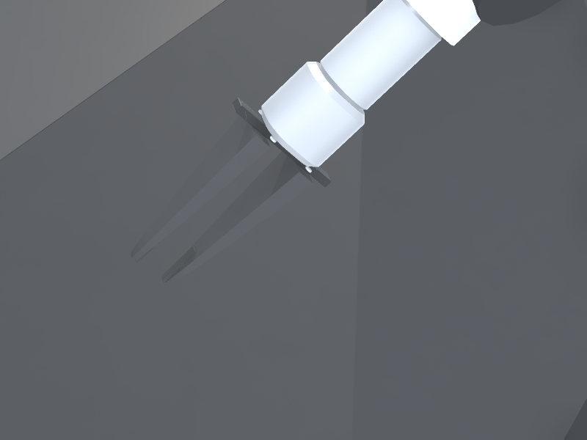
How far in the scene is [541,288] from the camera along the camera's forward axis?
129.4cm

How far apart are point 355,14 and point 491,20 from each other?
507mm

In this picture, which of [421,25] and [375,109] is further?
[375,109]

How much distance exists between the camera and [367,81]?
36.37 inches

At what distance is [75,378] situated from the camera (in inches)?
49.92

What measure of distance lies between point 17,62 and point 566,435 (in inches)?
44.85

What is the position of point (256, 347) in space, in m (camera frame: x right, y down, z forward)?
(-0.032, 0.110, 1.277)

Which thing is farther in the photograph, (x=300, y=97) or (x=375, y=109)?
(x=375, y=109)

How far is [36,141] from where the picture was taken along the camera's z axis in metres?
1.362

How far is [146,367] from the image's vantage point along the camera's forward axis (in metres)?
1.271

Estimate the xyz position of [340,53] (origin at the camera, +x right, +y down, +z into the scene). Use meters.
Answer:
(0.030, -0.105, 0.927)

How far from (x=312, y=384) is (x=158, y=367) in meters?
0.134

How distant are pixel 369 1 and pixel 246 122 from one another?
1.650 ft

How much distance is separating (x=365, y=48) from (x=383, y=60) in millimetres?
14

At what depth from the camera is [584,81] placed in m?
1.378

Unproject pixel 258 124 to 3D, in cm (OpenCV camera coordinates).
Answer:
(-2.2, -6.1, 94.0)

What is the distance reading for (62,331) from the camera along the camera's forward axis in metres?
1.285

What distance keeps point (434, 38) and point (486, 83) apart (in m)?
0.468

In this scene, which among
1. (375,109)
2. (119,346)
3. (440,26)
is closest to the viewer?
(440,26)

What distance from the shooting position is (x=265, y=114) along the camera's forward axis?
942mm

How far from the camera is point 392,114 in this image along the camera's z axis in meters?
1.367

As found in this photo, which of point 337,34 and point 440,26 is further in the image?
point 337,34

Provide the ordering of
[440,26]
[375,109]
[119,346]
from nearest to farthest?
[440,26], [119,346], [375,109]
